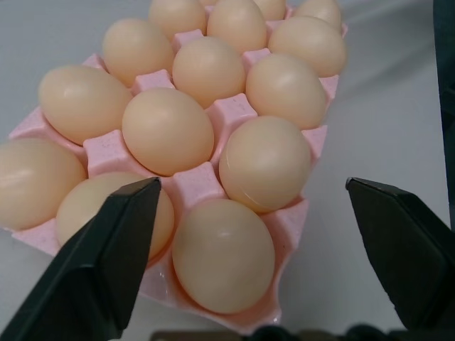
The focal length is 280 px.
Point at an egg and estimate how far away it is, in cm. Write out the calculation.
Pixel: (223, 251)
Endpoints: (183, 220), (265, 292)
Apparent size = √((265 - 183)² + (292 - 220)²) = 109 px
True size ≈ 3.9 cm
Distance from the camera = focal length · true size / apparent size = 280 · 3.9 / 109 = 10.0 cm
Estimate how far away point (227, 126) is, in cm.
13.4
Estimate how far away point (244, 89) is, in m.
0.15
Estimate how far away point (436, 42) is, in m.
0.26
